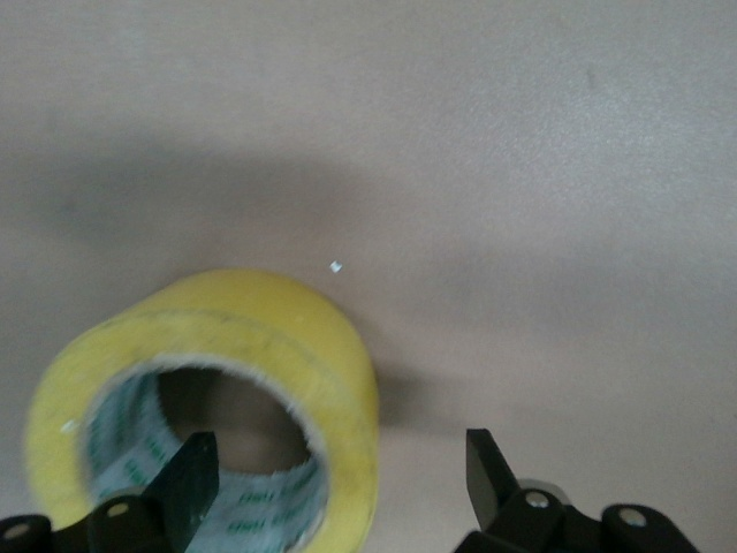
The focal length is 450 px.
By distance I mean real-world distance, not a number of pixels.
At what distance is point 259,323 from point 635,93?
0.14 m

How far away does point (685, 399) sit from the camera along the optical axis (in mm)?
170

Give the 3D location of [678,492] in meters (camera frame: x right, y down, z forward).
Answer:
(0.125, 0.087, 0.179)

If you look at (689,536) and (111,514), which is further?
(689,536)

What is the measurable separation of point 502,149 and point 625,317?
0.08 meters

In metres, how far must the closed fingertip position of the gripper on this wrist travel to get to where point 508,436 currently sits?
0.07

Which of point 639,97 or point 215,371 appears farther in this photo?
point 215,371

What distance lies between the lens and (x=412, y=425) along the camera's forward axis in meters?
0.17

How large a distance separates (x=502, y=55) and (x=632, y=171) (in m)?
0.06

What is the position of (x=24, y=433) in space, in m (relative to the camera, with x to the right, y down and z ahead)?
(-0.143, 0.064, 0.182)

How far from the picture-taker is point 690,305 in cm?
16.1

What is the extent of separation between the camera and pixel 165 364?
0.392 ft

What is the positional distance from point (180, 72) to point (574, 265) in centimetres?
15.0

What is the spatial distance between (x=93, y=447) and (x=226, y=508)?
0.06 m

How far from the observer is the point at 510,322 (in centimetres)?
16.4

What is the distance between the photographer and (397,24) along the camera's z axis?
0.463ft

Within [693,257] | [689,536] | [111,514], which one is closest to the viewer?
[111,514]

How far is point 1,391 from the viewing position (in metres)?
0.18

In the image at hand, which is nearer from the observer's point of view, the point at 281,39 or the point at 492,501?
the point at 492,501

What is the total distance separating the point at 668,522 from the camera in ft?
0.31

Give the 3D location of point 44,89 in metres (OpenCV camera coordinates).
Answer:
(-0.110, -0.063, 0.148)

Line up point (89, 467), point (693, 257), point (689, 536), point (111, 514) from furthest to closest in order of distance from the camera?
point (689, 536), point (693, 257), point (89, 467), point (111, 514)

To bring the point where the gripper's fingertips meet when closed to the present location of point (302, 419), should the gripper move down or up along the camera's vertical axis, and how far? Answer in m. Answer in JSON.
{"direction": "up", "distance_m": 0.021}

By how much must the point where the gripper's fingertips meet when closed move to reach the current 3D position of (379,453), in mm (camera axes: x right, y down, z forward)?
(14, 11, 15)

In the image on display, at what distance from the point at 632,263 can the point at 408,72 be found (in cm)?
10.3

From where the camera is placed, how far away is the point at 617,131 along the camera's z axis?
0.15 m

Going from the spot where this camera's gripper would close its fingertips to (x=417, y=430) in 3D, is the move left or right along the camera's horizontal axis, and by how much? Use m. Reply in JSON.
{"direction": "right", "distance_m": 0.029}
